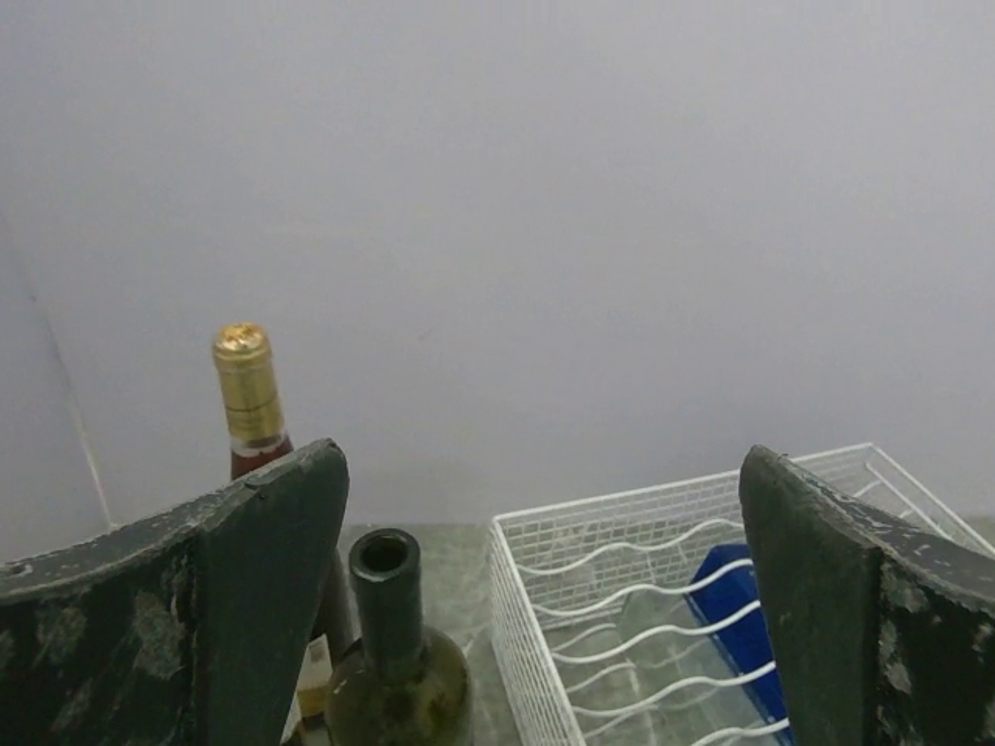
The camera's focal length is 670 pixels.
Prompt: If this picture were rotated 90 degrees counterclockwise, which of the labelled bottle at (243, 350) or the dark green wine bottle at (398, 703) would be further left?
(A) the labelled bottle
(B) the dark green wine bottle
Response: A

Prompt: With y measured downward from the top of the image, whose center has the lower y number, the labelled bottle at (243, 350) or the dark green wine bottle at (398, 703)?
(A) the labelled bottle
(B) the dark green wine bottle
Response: A

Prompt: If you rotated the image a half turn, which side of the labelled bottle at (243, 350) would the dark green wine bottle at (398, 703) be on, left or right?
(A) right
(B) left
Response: B

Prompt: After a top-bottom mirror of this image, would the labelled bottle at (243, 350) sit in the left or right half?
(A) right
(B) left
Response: B

